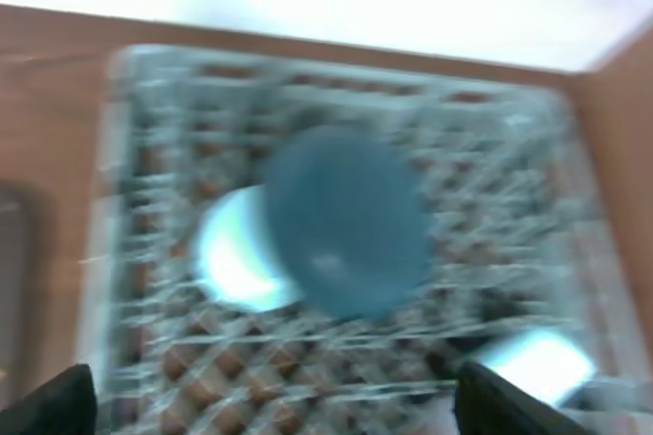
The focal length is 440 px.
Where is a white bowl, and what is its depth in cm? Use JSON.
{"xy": [236, 249], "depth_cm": 37.2}
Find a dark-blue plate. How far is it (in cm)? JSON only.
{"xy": [344, 221], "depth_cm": 37.6}
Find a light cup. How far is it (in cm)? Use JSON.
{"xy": [539, 364], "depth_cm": 38.6}
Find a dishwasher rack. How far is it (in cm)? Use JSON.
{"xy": [296, 391], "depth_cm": 42.0}
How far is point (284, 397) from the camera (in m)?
0.42
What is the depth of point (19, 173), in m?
0.46
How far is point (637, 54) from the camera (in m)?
0.59
